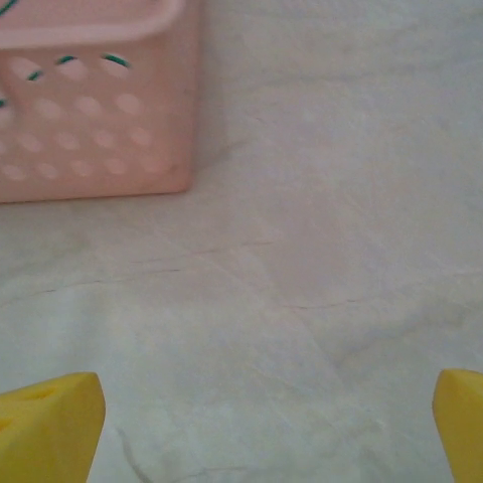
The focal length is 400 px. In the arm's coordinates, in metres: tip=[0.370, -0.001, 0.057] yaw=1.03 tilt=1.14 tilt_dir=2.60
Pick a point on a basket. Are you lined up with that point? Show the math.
Basket: at (70, 95)
Where the gripper would land if lowered straight down: (268, 436)
Error right in the image ≈ -0.066 m
Error up in the image ≈ 0.093 m
Image right, in the arm's axes = (cos(yaw), sin(yaw)) = (cos(1.03), sin(1.03)) = (0.515, 0.857)
Image up, in the arm's axes = (-sin(yaw), cos(yaw)) = (-0.857, 0.515)
Move = error right · image right + error up · image up = -0.066 · (0.515, 0.857) + 0.093 · (-0.857, 0.515) = (-0.114, -0.009) m
Goal = tip + move = (0.370, -0.001) + (-0.114, -0.009) = (0.256, -0.010) m
Distance to move = √((-0.114)² + (-0.009)²) = 0.114 m
Lined up (within 0.02 m)? 0.114 ≥ 0.02, so no
